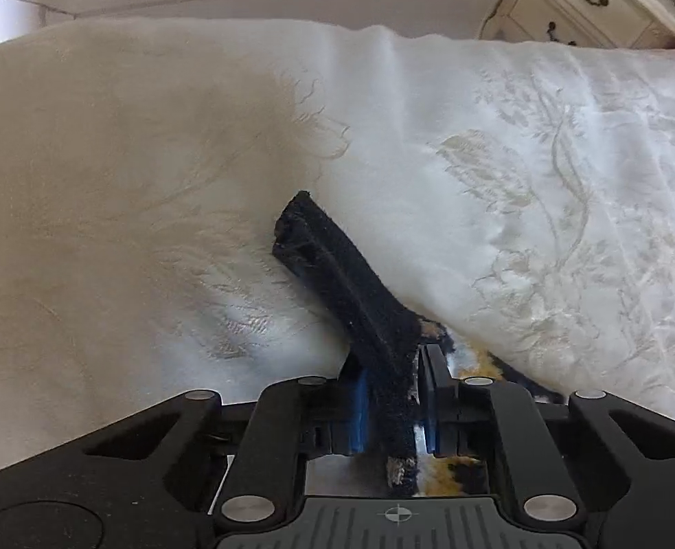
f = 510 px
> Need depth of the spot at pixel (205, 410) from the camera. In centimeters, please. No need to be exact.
9
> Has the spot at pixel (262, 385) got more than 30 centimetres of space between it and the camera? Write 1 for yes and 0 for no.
0
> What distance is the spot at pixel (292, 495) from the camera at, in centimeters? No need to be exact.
7
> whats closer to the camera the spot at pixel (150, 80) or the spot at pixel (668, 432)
spot at pixel (668, 432)
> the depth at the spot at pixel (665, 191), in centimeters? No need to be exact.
34
